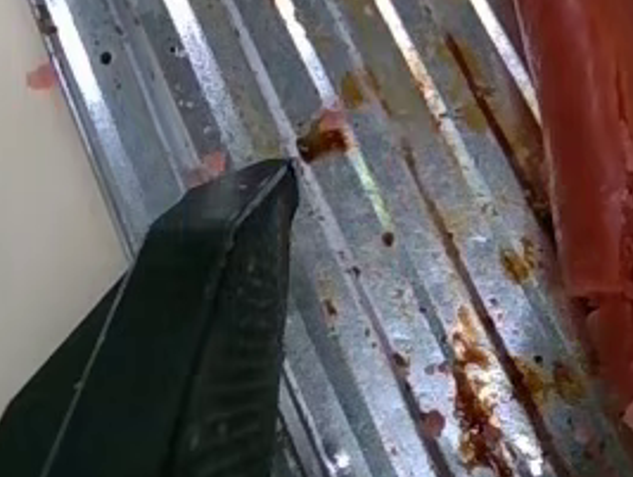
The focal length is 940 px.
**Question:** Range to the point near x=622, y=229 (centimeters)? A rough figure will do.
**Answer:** 11 centimetres

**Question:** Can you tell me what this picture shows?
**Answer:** A black pointed gripper finger reaches over a stained, ridged silver metal surface, with a reddish object along the right edge and a pale surface at the left.

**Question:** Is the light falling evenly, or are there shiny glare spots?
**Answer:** There are bright glare streaks.

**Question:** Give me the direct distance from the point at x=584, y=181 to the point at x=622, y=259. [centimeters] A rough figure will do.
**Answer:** 1 centimetre

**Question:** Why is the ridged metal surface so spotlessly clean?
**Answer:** It isn't clean; it has brown and reddish stains.

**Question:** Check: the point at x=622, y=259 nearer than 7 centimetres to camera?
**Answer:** no

